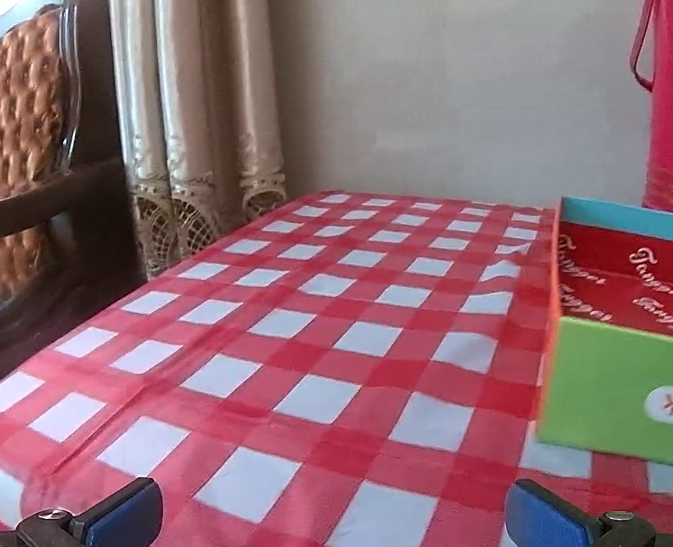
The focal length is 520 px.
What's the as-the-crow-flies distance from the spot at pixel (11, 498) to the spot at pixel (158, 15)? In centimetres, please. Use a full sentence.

The spot at pixel (11, 498) and the spot at pixel (158, 15) sit about 54.9 cm from each other.

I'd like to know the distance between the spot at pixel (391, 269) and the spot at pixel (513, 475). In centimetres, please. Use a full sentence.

The distance of the spot at pixel (391, 269) from the spot at pixel (513, 475) is about 22.5 cm.

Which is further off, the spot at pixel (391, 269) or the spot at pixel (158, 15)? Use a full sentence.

As for the spot at pixel (391, 269) and the spot at pixel (158, 15), the farther away is the spot at pixel (158, 15).

